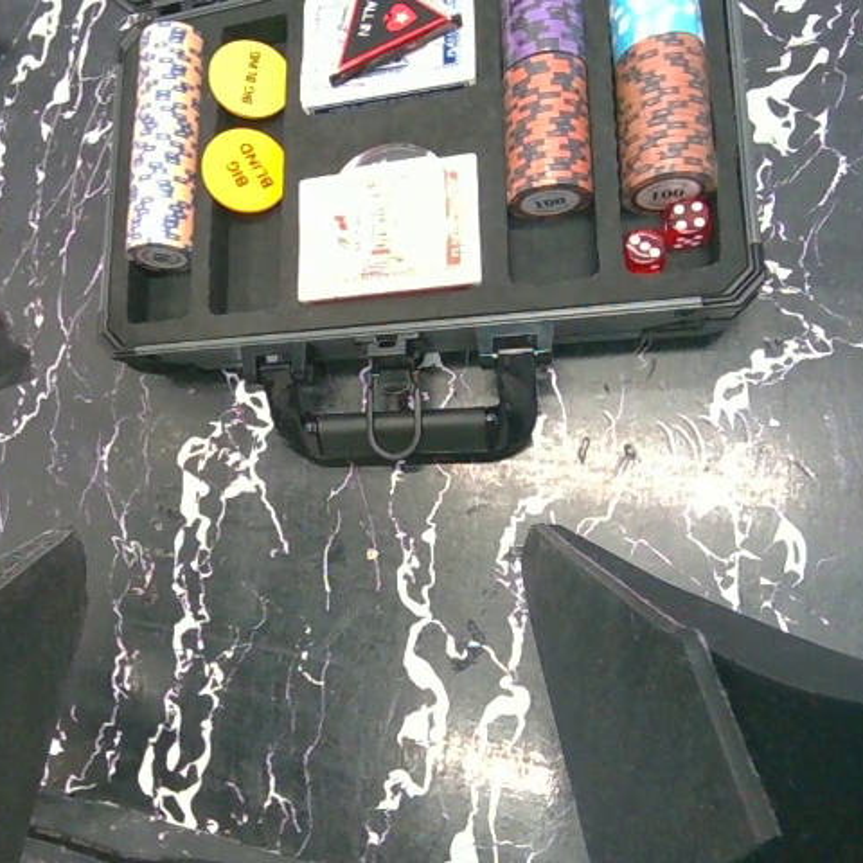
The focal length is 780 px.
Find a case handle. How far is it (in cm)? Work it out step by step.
Location: (412, 435)
Opposite edges: (273, 420), (537, 403)
Span in pixels = √((537 - 273)² + (420 - 403)²) = 265 px
True span ≈ 13.8 cm
Distance from the camera = focal length · true span / span in pixels = 780 · 13.8 / 265 = 40.6 cm
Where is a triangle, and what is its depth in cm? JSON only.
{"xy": [374, 45], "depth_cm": 38.8}
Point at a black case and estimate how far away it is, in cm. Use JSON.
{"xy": [216, 315], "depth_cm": 41.3}
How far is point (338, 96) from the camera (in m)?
0.40
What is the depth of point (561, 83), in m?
0.36
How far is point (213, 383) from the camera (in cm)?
46.7
